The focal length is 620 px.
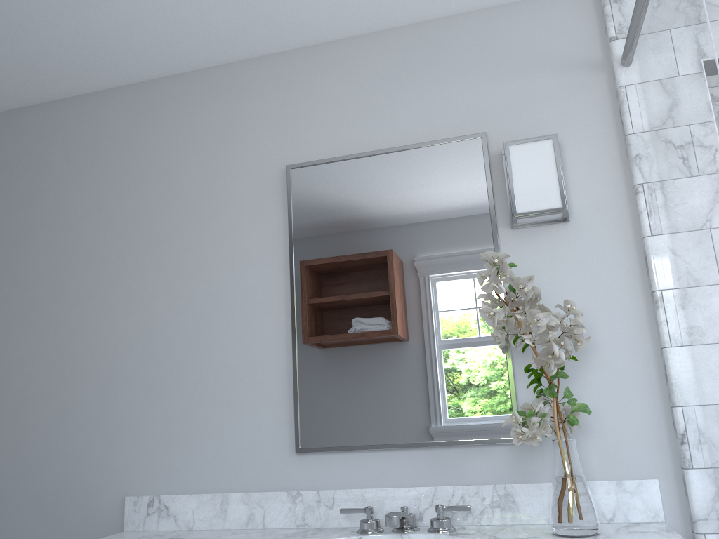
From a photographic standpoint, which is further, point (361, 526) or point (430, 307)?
point (430, 307)

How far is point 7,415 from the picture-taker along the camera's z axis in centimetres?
230

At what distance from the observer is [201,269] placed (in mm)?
2221

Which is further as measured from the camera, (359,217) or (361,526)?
(359,217)

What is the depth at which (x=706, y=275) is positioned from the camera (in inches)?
137

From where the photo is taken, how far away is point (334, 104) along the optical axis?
2.23 m

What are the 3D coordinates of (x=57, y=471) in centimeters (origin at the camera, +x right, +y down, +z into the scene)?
(-107, 71, 220)

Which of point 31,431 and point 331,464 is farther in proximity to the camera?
point 31,431

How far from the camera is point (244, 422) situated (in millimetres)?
2054

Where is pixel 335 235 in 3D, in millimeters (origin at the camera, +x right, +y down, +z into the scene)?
(-81, -114, 2087)

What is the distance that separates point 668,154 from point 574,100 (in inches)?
92.2

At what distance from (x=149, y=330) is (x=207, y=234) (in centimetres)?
40

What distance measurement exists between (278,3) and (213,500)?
64.6 inches

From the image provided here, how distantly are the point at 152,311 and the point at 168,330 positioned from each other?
0.33ft

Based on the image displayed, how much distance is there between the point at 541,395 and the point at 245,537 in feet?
3.09

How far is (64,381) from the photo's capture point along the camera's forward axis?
7.45 feet

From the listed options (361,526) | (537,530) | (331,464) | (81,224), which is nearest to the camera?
(537,530)

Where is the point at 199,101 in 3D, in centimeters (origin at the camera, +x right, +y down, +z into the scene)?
(-61, -64, 238)

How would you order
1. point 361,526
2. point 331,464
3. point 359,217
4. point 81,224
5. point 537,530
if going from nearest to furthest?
point 537,530 → point 361,526 → point 331,464 → point 359,217 → point 81,224

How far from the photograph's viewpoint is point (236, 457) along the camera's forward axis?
6.68 feet

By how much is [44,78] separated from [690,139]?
11.6 feet

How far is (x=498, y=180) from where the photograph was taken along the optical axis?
2.01m

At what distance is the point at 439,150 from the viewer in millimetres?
2055
